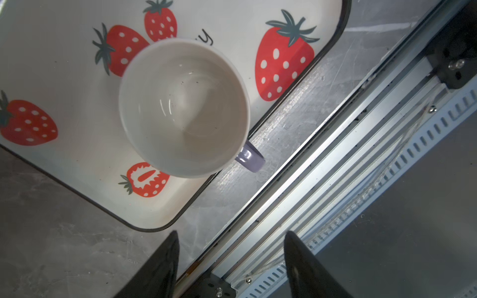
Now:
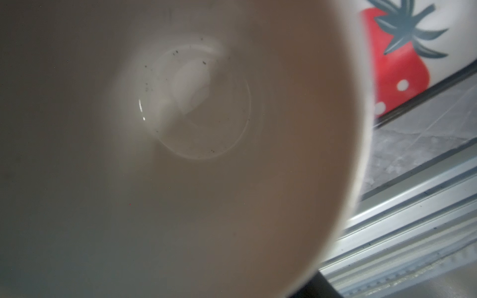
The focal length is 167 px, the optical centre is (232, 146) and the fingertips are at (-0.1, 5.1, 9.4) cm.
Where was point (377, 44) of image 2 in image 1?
[283, 42]
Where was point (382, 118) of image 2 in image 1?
[296, 80]
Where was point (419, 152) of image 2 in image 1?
[336, 95]
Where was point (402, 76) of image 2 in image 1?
[301, 55]
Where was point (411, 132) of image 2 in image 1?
[325, 84]
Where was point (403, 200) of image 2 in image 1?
[344, 128]
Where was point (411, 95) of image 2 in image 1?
[307, 63]
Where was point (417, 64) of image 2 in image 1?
[306, 47]
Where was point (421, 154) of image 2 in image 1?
[338, 96]
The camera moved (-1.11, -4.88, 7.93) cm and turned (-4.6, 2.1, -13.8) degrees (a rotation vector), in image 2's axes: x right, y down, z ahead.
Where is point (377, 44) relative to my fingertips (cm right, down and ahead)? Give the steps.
Same point in image 1: (283, 42)
Lens distortion: small
Without the rotation = (283, 42) rotated by (4.6, -2.1, 13.8) degrees = (305, 40)
Parallax in x = 305 − 377 = -72 px
Pixels from centre = 305 − 232 = 73 px
Depth = (focal length × move right − pixels from centre × move ahead) / parallax = (167 × (-1.11) − 73 × 7.93) / (-72) = (-185.37 − 578.89) / (-72) = -764.26 / (-72) = 10.6 cm
Right of the camera ≈ 9.2 cm
Down from the camera ≈ -6.1 cm
Offset = (right, down, depth) − fingertips = (9.2, -6.1, 10.6) − (-0.1, 5.1, 9.4) = (9.3, -11.2, 1.2) cm
Would the fingertips close on that exact spot? no
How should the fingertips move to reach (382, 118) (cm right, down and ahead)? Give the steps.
Same point in image 1: (296, 80)
Lens distortion: small
Without the rotation = (296, 80) rotated by (4.6, -2.1, 13.8) degrees = (307, 82)
Parallax in x = 307 − 382 = -75 px
Pixels from centre = 307 − 232 = 75 px
Depth = (focal length × move right − pixels from centre × move ahead) / parallax = (167 × (-1.11) − 75 × 7.93) / (-75) = (-185.37 − 594.75) / (-75) = -780.12 / (-75) = 10.4 cm
Right of the camera = (x − centre x) × depth / focal length = (382 − 232) × 10.4 / 167 = 9.3 cm
Down from the camera = (y − centre y) × depth / focal length = (118 − 146) × 10.4 / 167 = -1.7 cm
Offset = (right, down, depth) − fingertips = (9.3, -1.7, 10.4) − (-0.1, 5.1, 9.4) = (9.4, -6.8, 1.0) cm
Would the fingertips close on that exact spot? no
